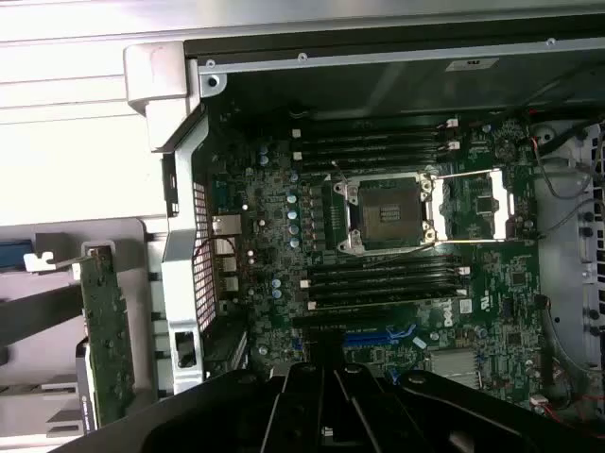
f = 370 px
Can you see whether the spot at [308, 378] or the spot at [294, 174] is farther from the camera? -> That would be the spot at [294, 174].
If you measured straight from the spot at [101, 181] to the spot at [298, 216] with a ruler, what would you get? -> Approximately 199 millimetres.
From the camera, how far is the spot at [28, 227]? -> Depth: 365 millimetres.
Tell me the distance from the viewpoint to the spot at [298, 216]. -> That's 349 millimetres.
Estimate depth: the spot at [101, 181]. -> Approximately 366 millimetres.
